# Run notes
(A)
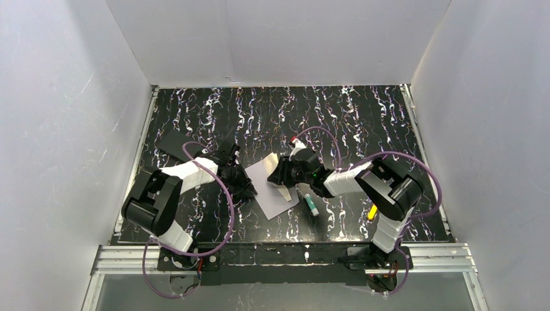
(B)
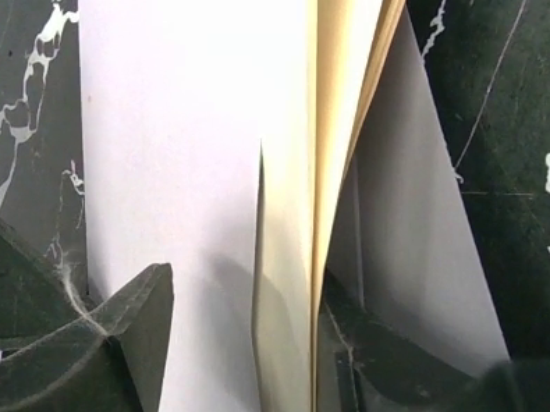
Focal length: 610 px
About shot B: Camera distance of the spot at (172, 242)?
It's about 0.182 meters away.
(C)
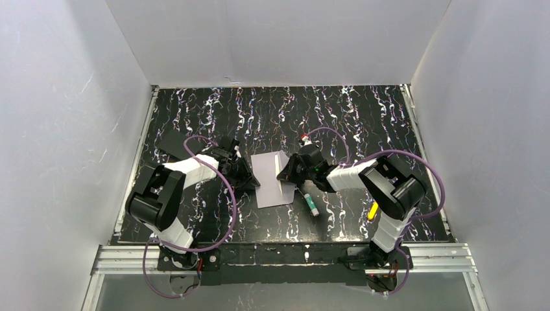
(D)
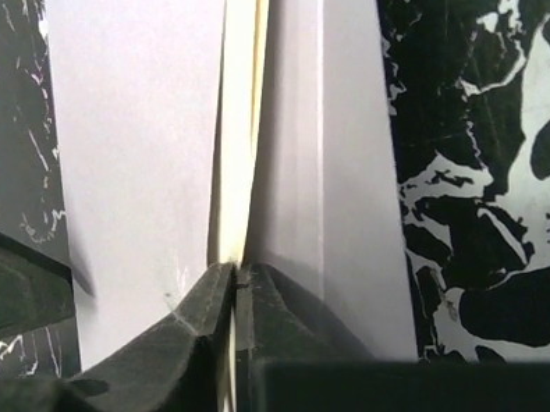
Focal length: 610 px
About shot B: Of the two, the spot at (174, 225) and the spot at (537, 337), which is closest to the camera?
The spot at (537, 337) is the nearer one.
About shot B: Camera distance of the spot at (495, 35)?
Maybe 0.125 meters.
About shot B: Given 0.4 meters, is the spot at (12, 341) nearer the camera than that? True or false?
true
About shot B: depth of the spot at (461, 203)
Depth: 0.131 meters.
